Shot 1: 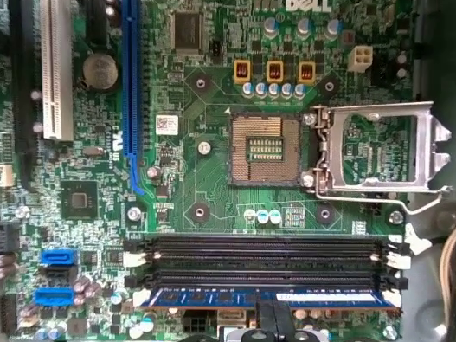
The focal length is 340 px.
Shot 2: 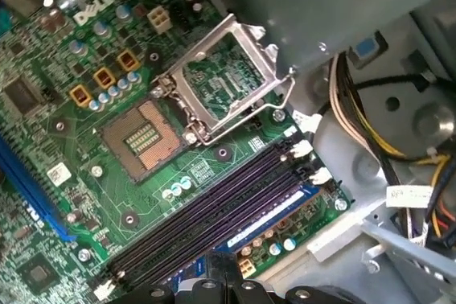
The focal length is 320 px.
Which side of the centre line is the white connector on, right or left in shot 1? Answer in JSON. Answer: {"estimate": "right"}
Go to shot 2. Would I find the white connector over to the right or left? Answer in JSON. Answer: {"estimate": "left"}
